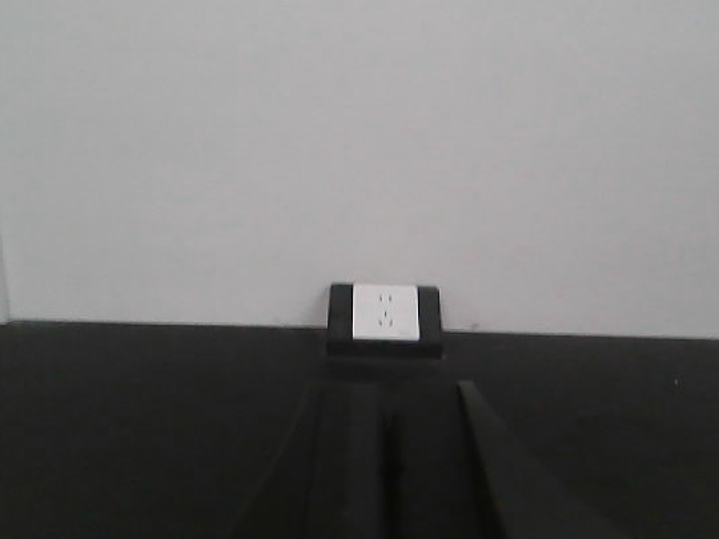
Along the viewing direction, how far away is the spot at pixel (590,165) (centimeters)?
82.7
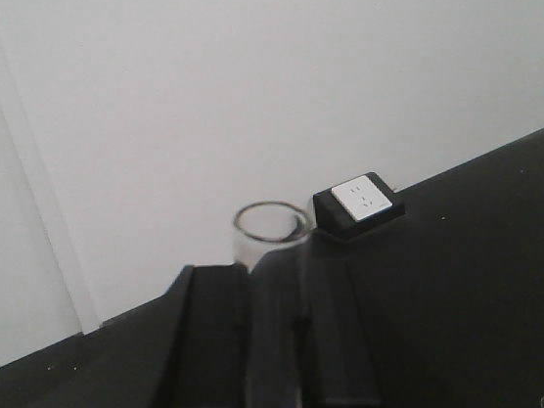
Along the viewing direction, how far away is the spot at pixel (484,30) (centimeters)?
102.1
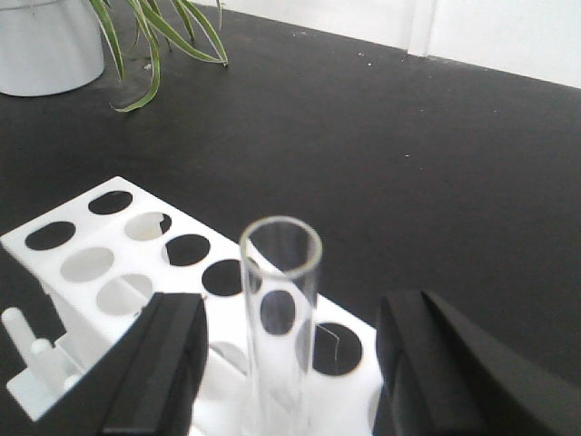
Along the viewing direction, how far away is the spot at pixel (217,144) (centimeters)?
47.9
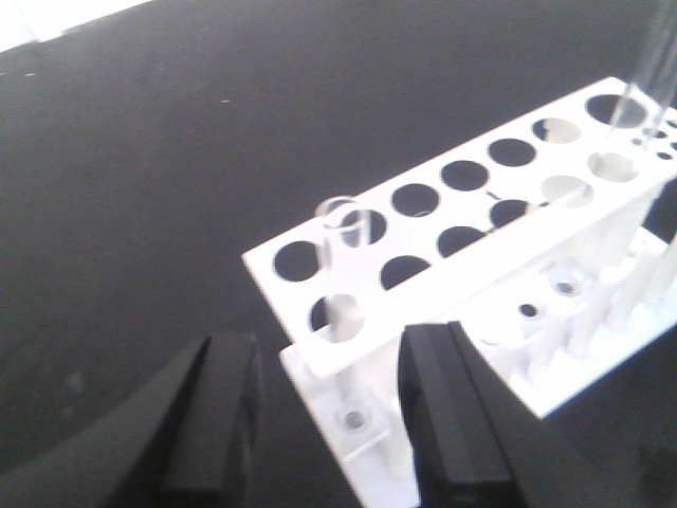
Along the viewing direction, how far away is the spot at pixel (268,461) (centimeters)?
26.1
